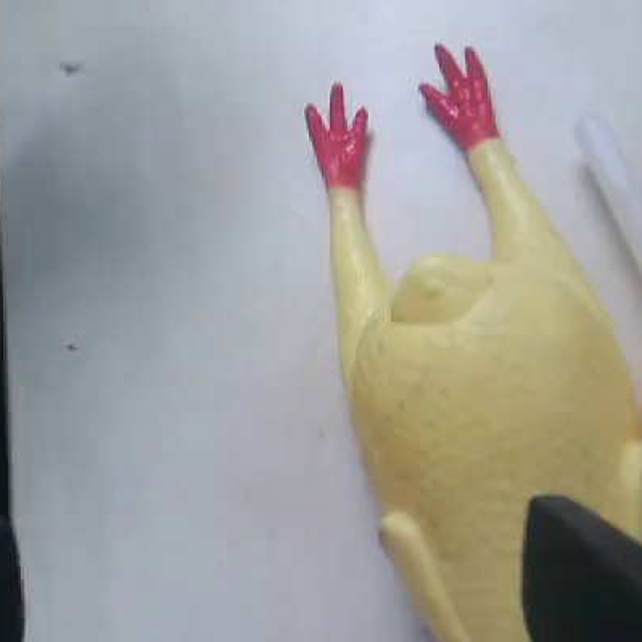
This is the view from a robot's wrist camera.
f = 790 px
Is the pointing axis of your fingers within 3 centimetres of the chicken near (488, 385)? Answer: No.
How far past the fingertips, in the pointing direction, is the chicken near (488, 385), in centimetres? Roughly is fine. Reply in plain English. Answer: Counting only the direction the gripper points, the chicken near (488, 385) is ahead of the jaw tips by 10 centimetres.
